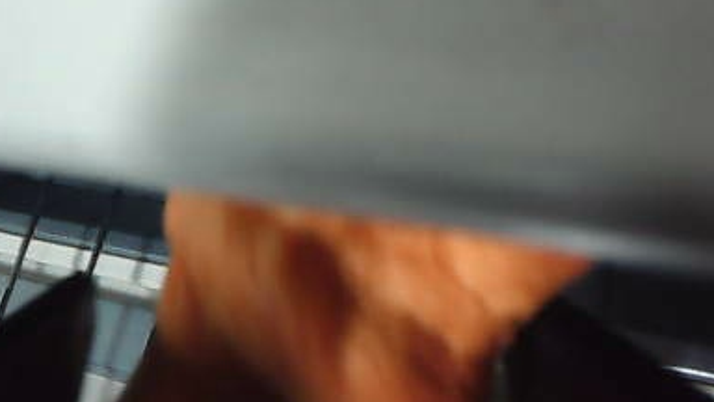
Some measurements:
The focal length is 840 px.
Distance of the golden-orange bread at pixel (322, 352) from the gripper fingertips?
roughly 1.1in
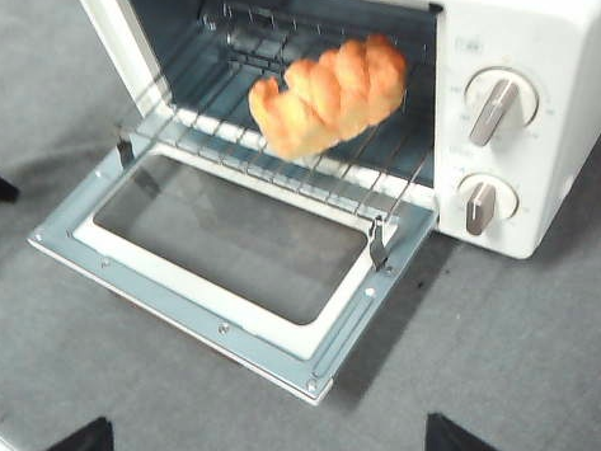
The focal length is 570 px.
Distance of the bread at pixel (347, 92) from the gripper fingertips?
roughly 11.7in
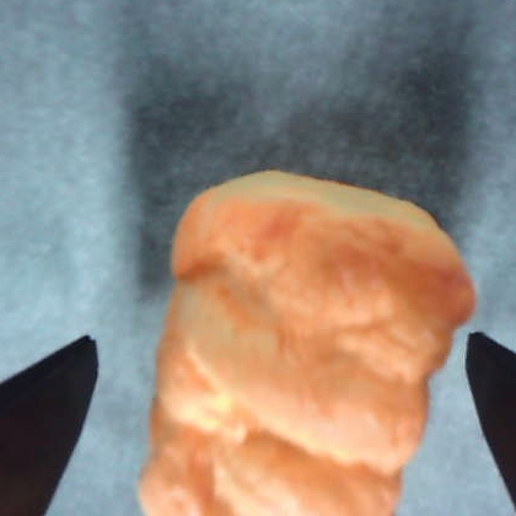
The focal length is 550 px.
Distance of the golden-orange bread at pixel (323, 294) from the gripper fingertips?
roughly 1.6in
